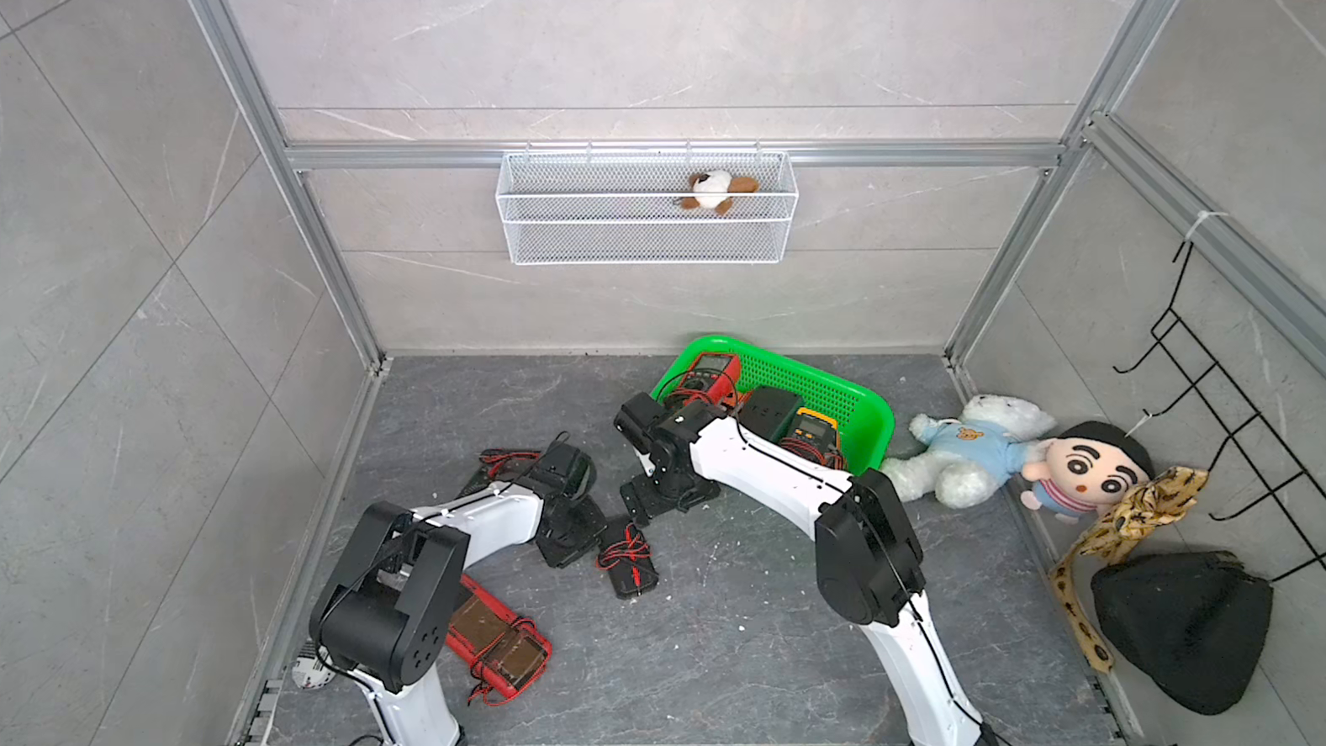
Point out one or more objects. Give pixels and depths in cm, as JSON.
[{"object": "small brown white plush", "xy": [709, 189], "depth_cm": 89.0}, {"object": "black fabric bag", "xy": [1198, 622], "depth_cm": 67.1}]
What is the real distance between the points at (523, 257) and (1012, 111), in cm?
76.3
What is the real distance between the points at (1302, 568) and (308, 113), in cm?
132.2
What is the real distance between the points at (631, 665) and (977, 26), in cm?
98.0
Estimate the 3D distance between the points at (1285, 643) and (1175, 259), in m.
0.440
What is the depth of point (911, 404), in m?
1.146
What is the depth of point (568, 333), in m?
1.231
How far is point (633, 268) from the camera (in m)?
1.118
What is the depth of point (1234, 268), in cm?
67.0
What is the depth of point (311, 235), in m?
1.016
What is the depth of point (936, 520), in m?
0.994
